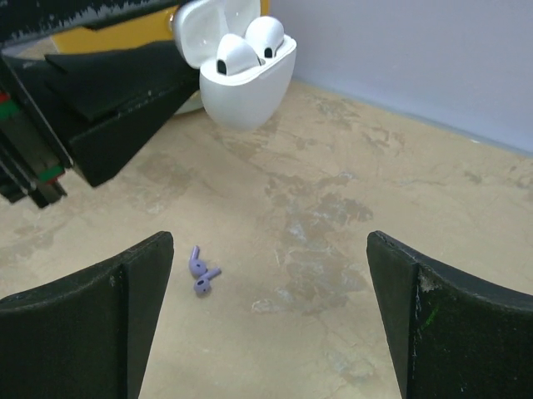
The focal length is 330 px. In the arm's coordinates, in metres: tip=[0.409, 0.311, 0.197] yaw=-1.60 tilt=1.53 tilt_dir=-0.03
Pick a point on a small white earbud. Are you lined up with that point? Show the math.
Small white earbud: pixel (265, 32)
Spot straight below the gripper: (267, 340)
Gap right in the image ~ -0.002 m
Gap up in the image ~ 0.050 m
Image right, in the arm's axes = (cos(yaw), sin(yaw)) = (cos(-1.60), sin(-1.60)) = (-0.029, -1.000)
Image up, in the arm's axes = (-sin(yaw), cos(yaw)) = (1.000, -0.029)
Move = gap right * image right + gap up * image up = -0.002 * (-0.029, -1.000) + 0.050 * (1.000, -0.029) = (0.050, 0.001) m
Goal = tip + move = (0.409, 0.311) + (0.050, 0.001) = (0.459, 0.312) m
Distance to move = sqrt(0.050**2 + 0.001**2) = 0.050 m
Lined up (within 0.02 m)? 0.050 >= 0.02, so no
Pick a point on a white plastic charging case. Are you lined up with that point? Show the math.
White plastic charging case: pixel (241, 100)
Spot straight below the gripper: (267, 340)
Gap right in the image ~ -0.011 m
Gap up in the image ~ 0.025 m
Image right, in the arm's axes = (cos(yaw), sin(yaw)) = (cos(-1.60), sin(-1.60)) = (-0.029, -1.000)
Image up, in the arm's axes = (-sin(yaw), cos(yaw)) = (1.000, -0.029)
Move = gap right * image right + gap up * image up = -0.011 * (-0.029, -1.000) + 0.025 * (1.000, -0.029) = (0.025, 0.010) m
Goal = tip + move = (0.409, 0.311) + (0.025, 0.010) = (0.434, 0.321) m
Distance to move = sqrt(0.025**2 + 0.010**2) = 0.027 m
Lined up (within 0.02 m)? 0.027 >= 0.02, so no
